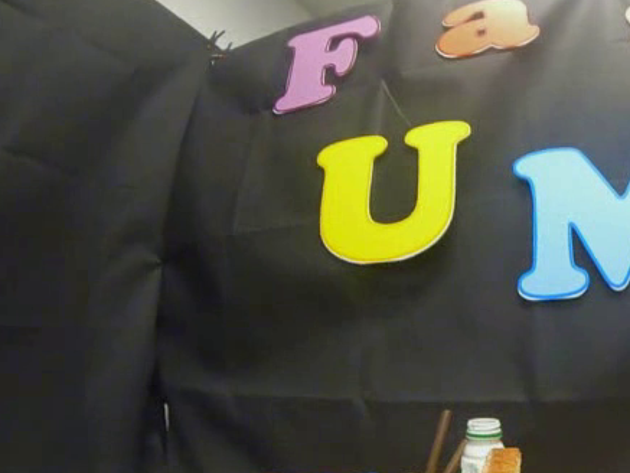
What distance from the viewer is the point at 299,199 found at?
94.7 cm

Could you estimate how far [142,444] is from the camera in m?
0.919

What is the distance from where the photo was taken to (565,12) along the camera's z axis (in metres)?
0.791

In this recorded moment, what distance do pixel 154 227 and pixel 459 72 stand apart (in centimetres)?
76.1

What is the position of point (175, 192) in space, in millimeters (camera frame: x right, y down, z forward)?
(-358, -141, 1124)

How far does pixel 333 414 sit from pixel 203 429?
1.123 feet

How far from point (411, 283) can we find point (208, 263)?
1.553ft

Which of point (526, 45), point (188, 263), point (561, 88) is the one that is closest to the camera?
point (561, 88)

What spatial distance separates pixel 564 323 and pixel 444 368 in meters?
0.211

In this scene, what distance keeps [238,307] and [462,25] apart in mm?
836

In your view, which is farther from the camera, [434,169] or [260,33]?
[260,33]

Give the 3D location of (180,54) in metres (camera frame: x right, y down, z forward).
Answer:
(-0.423, -0.586, 1.141)

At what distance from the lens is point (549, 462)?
0.550 meters

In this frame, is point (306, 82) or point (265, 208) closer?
point (265, 208)

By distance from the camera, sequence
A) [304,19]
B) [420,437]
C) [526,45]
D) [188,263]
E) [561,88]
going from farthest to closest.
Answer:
[304,19] > [188,263] > [526,45] > [561,88] > [420,437]

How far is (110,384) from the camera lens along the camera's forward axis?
898mm

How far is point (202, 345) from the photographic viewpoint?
97.4 centimetres

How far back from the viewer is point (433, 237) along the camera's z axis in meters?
0.774

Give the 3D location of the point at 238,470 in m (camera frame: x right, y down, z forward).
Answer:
(-0.200, 0.530, 0.858)

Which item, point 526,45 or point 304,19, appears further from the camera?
point 304,19

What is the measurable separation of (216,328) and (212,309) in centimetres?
4.7

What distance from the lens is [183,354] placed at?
998 millimetres

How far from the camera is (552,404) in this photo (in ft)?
1.895
